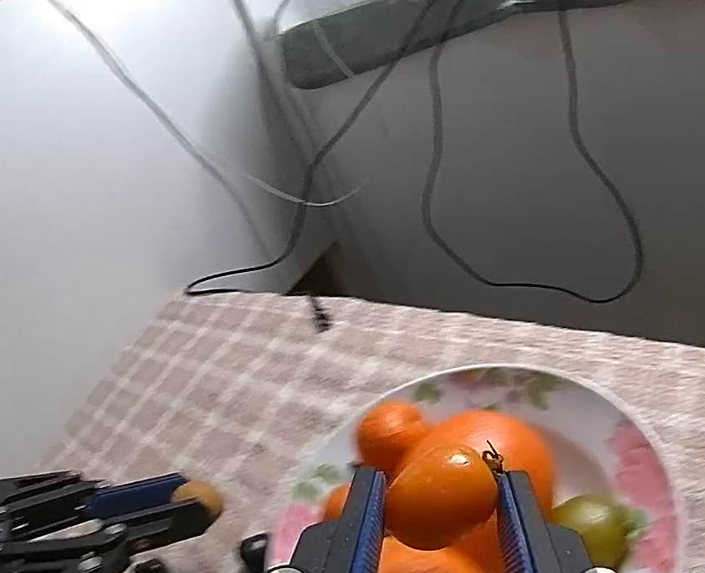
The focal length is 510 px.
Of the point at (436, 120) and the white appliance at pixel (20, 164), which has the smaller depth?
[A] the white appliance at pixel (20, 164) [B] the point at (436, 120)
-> A
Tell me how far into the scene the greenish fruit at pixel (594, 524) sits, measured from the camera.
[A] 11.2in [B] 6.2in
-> B
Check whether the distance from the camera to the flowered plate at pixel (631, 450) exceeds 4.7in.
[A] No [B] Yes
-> B
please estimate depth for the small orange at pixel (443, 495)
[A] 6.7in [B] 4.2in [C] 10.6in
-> B
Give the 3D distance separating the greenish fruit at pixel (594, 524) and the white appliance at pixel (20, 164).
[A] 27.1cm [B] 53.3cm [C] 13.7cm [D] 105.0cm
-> B
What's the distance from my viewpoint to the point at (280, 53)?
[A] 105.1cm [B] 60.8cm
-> B
